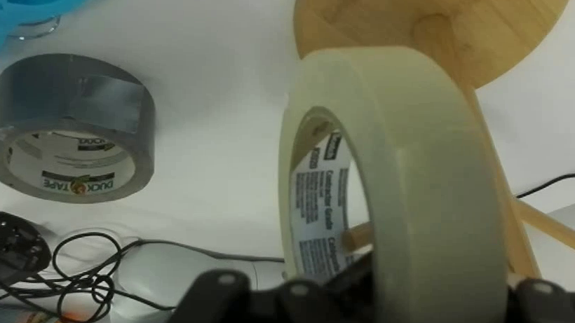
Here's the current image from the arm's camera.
Q1. I need to know: is the point at (146, 322) nearer the camera than the dark grey tape roll at (71, 100) is? Reply YES or NO.
A1. NO

Q2. Which one's nearer, the point at (380, 275) or the point at (458, 1)?
A2. Of the point at (380, 275) and the point at (458, 1), nearest the camera position is the point at (380, 275).

Q3. hey which is further back, the point at (196, 94) or the point at (111, 19)
A3. Of the pair the point at (196, 94) and the point at (111, 19), the one farther out is the point at (196, 94).

Q4. From the dark grey tape roll at (71, 100), how far is the point at (458, 1)?
A4. The direct distance between the dark grey tape roll at (71, 100) and the point at (458, 1) works out to 0.231m.

Q5. Let me know the depth of the point at (155, 10).
A5. Along the camera's viewing axis, the point at (155, 10) is 0.304m out.

Q6. Estimate depth: the point at (423, 302).
A6. The point at (423, 302) has a depth from the camera of 0.118m.

Q7. Next, the distance between the point at (423, 302) and the point at (146, 322).
A7. The point at (423, 302) and the point at (146, 322) sit about 0.500m from each other.

